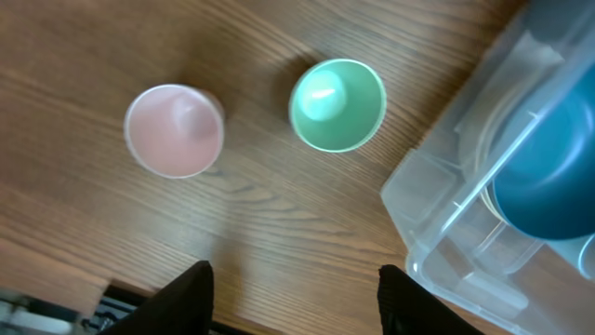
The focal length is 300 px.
### How far are you from the green cup? Measure from the fingertips.
25.1 centimeters

### Can you tell me the distance from the gripper's fingers to the container near [442, 180]?
27.1 centimeters

### How far do the arm's fingertips sit from the large blue bowl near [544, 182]?
37.5 centimeters

